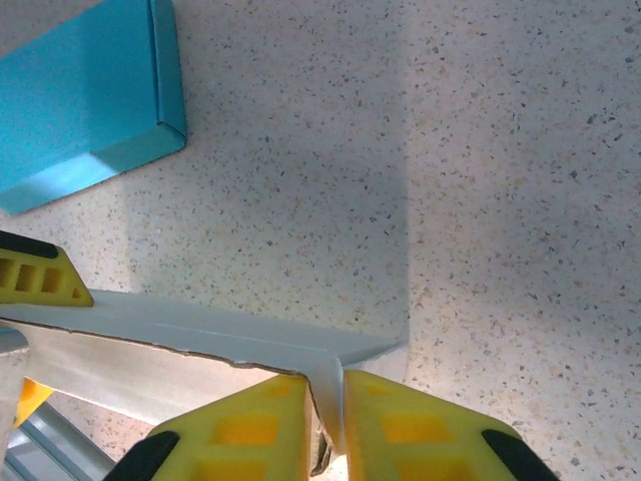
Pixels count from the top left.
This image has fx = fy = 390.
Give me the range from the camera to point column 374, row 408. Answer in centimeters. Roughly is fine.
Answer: 7 centimeters
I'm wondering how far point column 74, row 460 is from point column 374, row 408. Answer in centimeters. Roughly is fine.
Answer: 32 centimeters
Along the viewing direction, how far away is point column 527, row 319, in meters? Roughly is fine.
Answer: 0.20 meters
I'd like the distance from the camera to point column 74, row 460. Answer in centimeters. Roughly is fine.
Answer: 29 centimeters
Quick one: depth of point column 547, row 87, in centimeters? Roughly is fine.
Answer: 22 centimeters
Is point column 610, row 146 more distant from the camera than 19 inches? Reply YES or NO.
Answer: NO
